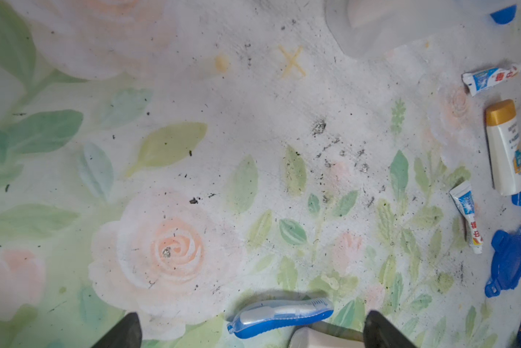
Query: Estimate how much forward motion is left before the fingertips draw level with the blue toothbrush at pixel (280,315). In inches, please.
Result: around 3.4 inches
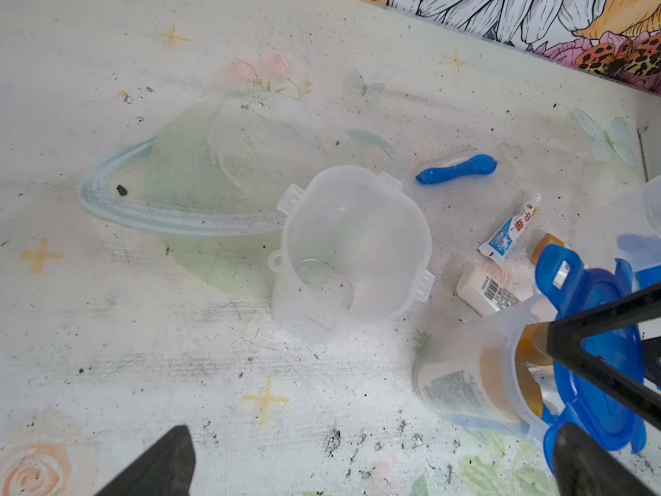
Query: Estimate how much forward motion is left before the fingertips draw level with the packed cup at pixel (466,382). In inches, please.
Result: around 4.2 inches
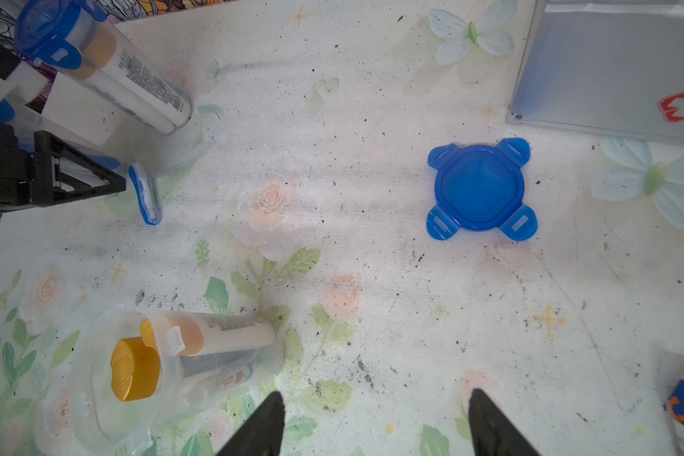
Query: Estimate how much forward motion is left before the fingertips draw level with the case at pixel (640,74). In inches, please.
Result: around 6.8 inches
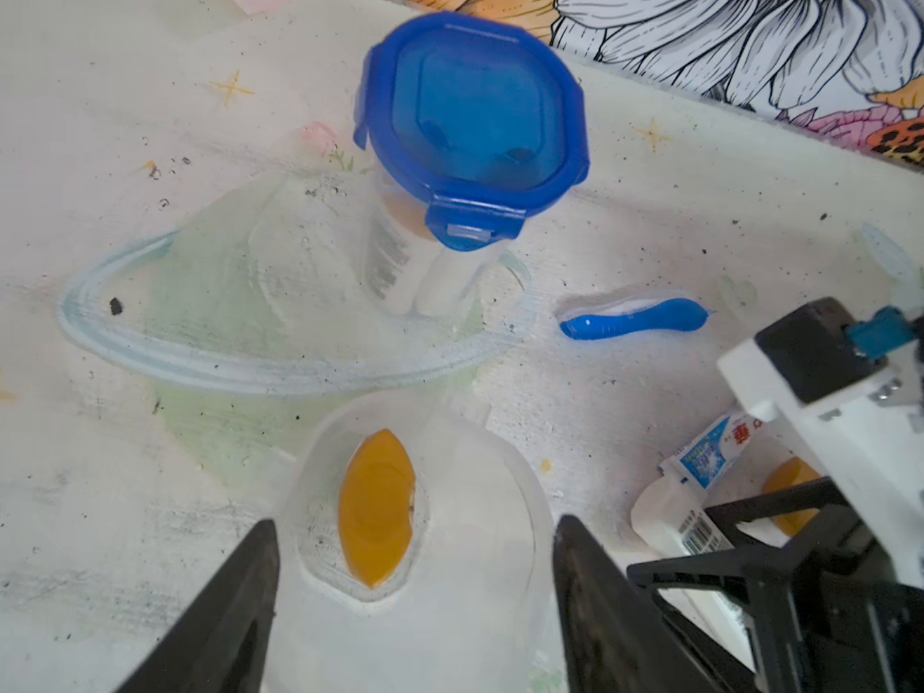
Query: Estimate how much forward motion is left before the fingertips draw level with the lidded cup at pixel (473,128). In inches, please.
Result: around 4.4 inches
